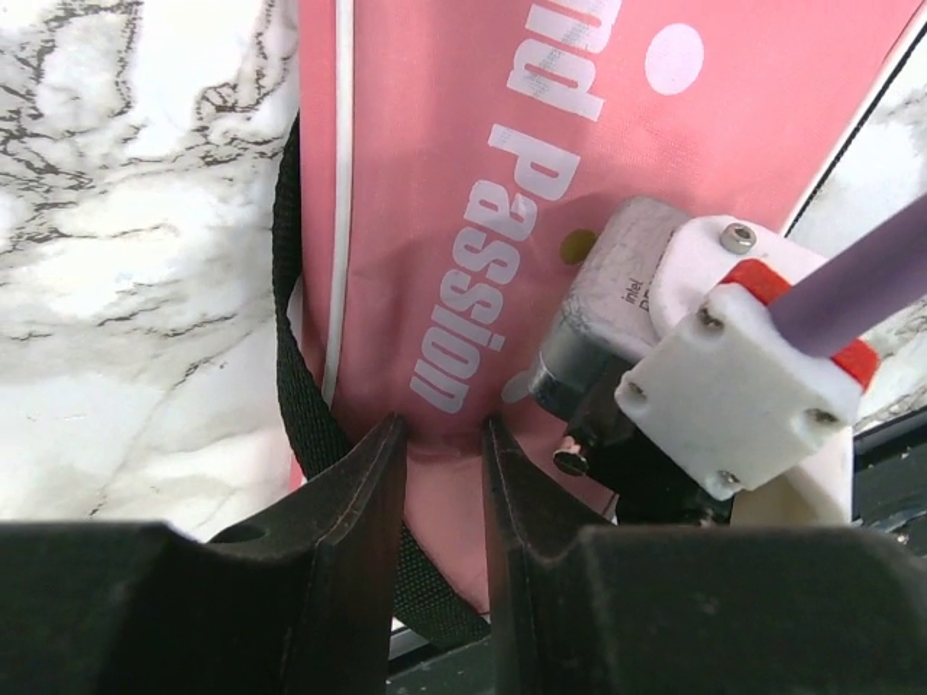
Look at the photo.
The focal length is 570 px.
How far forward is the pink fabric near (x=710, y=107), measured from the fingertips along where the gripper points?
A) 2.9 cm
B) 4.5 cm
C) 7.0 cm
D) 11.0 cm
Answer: A)
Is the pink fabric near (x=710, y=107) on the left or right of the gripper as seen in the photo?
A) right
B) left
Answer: A)
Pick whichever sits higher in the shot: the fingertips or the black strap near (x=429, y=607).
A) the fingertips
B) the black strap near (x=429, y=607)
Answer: A)
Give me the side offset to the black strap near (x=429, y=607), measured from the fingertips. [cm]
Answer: 0.5 cm left
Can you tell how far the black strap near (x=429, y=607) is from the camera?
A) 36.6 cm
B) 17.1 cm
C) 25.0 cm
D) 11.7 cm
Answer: B)
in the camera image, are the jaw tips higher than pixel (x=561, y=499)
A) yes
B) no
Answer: A)
